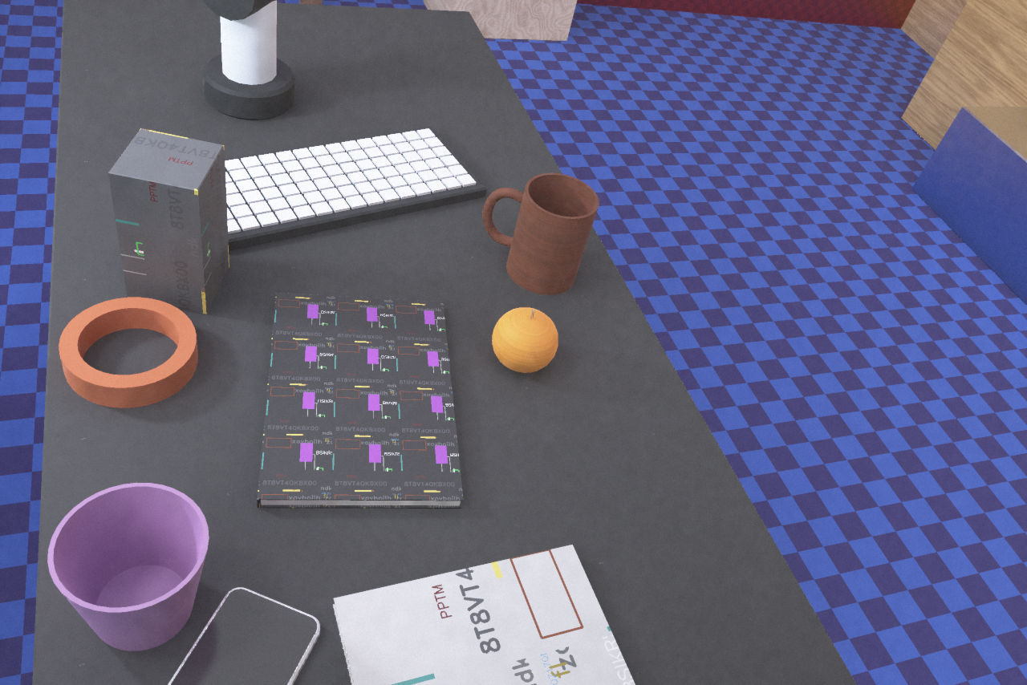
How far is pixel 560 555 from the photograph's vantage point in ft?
2.174

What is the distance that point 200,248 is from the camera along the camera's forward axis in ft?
2.381

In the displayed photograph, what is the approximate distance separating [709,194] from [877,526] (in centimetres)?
108.2

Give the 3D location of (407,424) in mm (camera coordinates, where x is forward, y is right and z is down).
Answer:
(721, -87, 68)

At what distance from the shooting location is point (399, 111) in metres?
1.077

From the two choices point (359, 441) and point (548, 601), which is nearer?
point (548, 601)

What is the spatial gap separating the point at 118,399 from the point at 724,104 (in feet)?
8.282

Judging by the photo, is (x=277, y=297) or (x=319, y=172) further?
(x=319, y=172)

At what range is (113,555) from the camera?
0.581 m

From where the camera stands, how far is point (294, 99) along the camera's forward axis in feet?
3.451

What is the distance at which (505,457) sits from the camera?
73.1 cm

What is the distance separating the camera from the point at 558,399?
790mm

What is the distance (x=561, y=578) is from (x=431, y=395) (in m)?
0.195

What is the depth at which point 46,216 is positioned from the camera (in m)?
1.874

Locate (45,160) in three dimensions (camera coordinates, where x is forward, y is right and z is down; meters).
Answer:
(2.005, -1.071, -0.418)

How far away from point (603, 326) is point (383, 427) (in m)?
0.264

